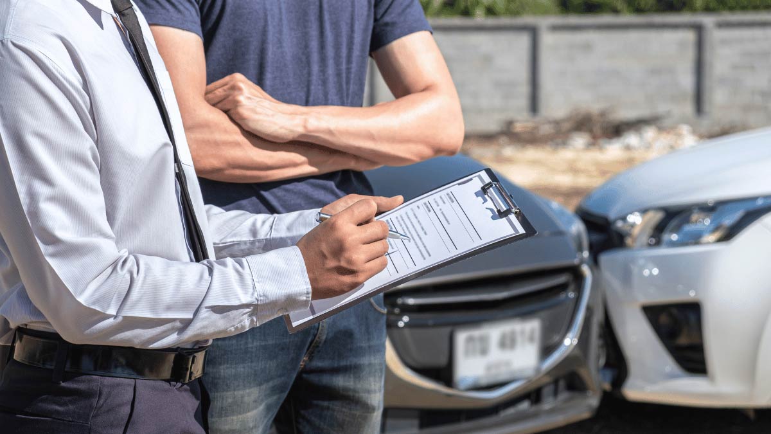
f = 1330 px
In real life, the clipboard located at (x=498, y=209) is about 0.33 m long.
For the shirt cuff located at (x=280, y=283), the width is 0.08 m.
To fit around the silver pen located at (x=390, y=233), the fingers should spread 0.01 m.
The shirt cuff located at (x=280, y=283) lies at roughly 1.61 m from the camera.
